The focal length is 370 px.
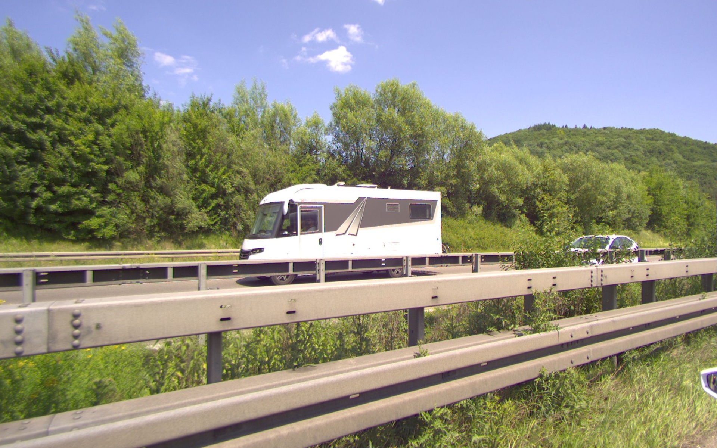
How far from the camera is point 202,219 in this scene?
21.5 metres

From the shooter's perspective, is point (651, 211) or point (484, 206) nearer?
point (484, 206)

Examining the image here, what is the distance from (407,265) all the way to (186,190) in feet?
63.7

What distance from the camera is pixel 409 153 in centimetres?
2955

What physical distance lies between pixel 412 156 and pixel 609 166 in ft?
121

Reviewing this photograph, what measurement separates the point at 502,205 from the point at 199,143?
2990 centimetres

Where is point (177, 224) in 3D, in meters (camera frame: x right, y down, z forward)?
(-10.75, -0.14, 21.55)

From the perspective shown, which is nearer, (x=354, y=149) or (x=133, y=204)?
(x=133, y=204)

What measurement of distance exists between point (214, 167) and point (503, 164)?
89.7ft

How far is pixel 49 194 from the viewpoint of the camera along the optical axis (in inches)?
710

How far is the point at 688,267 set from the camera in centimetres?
465

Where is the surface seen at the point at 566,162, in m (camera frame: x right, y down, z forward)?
(24.28, -7.30, 43.44)

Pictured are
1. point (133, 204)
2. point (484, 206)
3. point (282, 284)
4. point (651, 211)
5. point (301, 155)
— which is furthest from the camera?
point (651, 211)

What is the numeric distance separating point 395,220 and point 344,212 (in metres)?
2.33

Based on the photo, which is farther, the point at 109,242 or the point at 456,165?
the point at 456,165

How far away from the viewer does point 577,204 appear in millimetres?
44059

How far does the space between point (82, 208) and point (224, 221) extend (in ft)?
24.3

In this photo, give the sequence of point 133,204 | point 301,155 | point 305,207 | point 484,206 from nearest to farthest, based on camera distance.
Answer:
point 305,207, point 133,204, point 301,155, point 484,206

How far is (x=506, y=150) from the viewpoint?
36.8 m

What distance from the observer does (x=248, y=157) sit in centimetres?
2322

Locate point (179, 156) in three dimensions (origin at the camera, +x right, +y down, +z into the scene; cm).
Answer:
(-1129, -421, 2287)

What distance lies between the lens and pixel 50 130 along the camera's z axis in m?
17.7

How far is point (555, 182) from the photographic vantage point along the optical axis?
40.1 metres
